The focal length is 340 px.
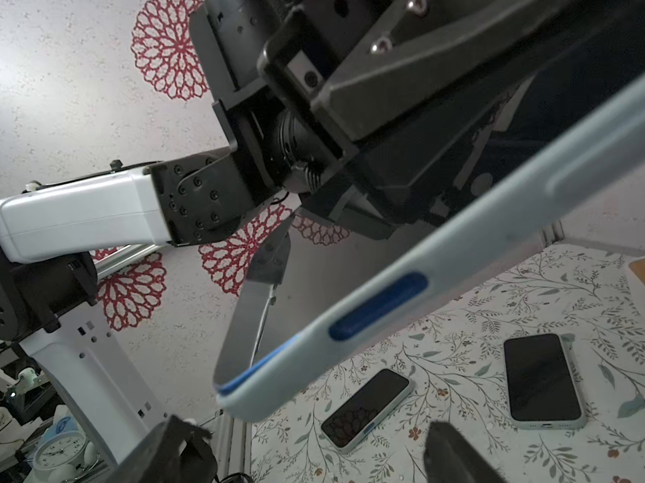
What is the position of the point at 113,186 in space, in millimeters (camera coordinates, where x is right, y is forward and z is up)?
(-157, 250, 38)

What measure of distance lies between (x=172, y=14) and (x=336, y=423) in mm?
710

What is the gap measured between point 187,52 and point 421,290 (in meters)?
0.699

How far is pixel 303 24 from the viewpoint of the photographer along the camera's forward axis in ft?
0.423

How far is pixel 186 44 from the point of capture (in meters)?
0.618

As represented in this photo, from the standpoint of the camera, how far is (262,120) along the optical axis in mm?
209

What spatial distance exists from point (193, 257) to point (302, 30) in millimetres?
612

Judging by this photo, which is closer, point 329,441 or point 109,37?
point 329,441

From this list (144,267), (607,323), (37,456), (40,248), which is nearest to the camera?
(40,248)

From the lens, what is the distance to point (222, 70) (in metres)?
0.197

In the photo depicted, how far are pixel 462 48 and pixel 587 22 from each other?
2.6 centimetres

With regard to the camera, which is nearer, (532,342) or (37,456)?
(532,342)

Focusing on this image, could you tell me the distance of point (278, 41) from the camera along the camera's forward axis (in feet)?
0.427

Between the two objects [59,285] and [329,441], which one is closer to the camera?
[59,285]

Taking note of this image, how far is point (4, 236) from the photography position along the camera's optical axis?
28.4cm

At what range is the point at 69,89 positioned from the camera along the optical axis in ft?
1.951

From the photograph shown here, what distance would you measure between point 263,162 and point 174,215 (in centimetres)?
8.1

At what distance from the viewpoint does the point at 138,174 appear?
0.243 meters

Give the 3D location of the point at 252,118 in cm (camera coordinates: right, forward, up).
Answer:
(-4.3, 20.6, 6.9)

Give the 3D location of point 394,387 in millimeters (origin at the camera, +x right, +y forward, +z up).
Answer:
(112, 545, -216)

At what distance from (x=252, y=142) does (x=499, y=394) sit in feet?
1.487

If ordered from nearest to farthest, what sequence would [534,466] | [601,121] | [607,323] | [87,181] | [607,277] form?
[601,121]
[87,181]
[534,466]
[607,323]
[607,277]

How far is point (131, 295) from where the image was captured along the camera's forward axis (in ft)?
2.191
